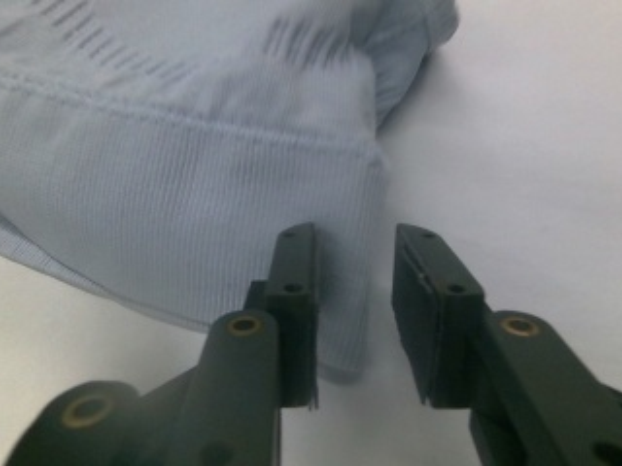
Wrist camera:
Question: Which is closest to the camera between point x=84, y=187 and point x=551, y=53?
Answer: point x=84, y=187

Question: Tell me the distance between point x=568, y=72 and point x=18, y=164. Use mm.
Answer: 202 mm

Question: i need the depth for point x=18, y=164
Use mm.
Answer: 131 mm

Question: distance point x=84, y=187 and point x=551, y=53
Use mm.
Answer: 184 mm

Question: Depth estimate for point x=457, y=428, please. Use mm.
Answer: 106 mm

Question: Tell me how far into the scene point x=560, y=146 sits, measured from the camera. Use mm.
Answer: 149 mm

